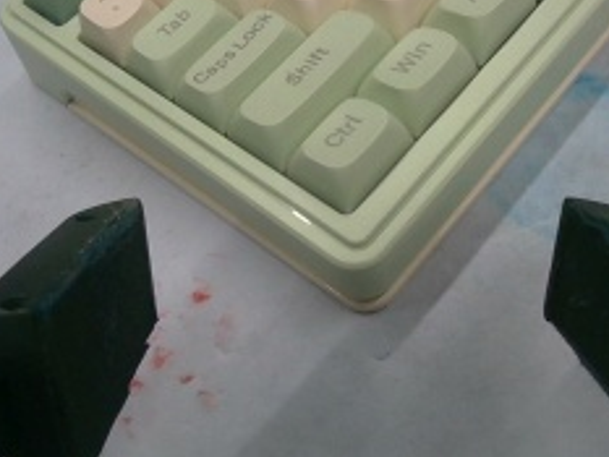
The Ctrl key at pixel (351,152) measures 2.2cm across.
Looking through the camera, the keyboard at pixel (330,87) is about 12.4cm away.
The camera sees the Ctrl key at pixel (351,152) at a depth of 11.4cm.
